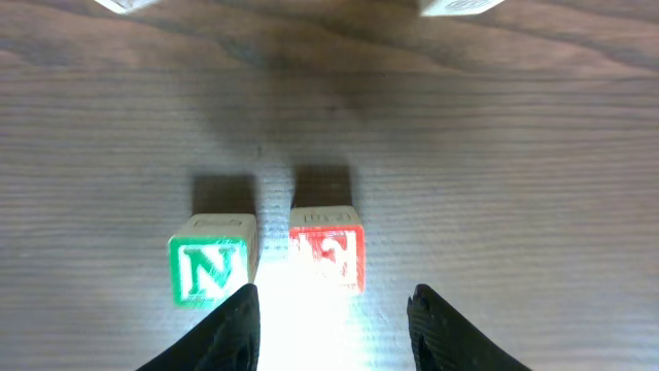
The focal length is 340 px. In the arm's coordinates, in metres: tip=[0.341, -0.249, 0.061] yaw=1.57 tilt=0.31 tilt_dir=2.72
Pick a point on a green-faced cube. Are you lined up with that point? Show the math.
Green-faced cube: pixel (213, 246)
Where the gripper would land: (316, 253)
Gap right in the picture ~ -0.040 m
Gap up in the picture ~ 0.004 m
Picture right, in the arm's axes = (cos(yaw), sin(yaw)) = (cos(1.57), sin(1.57)) = (0.001, 1.000)
Picture up, in the arm's axes = (-sin(yaw), cos(yaw)) = (-1.000, 0.001)
Move = gap right * picture right + gap up * picture up = -0.040 * (0.001, 1.000) + 0.004 * (-1.000, 0.001) = (-0.004, -0.040) m
New position = tip + move = (0.341, -0.249) + (-0.004, -0.040) = (0.337, -0.289) m
Length of the move = sqrt((-0.004)**2 + (-0.040)**2) = 0.040 m
Lined up (within 0.02 m)? 0.040 >= 0.02, so no
